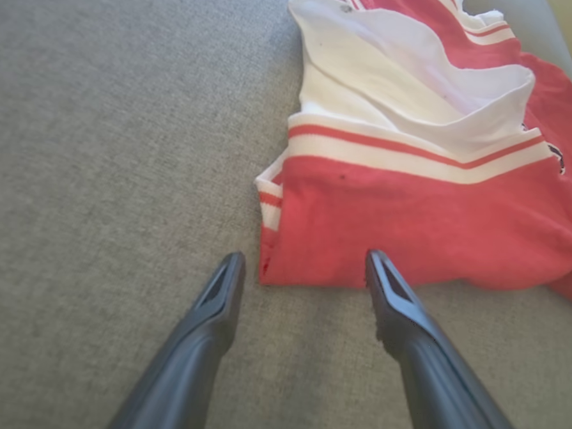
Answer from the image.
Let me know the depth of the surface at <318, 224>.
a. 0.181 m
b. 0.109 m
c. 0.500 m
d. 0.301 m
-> b. 0.109 m
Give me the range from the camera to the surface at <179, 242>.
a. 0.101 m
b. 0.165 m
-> a. 0.101 m
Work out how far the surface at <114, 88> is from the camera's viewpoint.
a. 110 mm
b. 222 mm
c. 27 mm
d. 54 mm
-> a. 110 mm
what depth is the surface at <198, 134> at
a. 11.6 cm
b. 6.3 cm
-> a. 11.6 cm
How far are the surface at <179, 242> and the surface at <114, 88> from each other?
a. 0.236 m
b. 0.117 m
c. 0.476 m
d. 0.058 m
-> d. 0.058 m
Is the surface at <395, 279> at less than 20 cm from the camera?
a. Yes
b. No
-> a. Yes
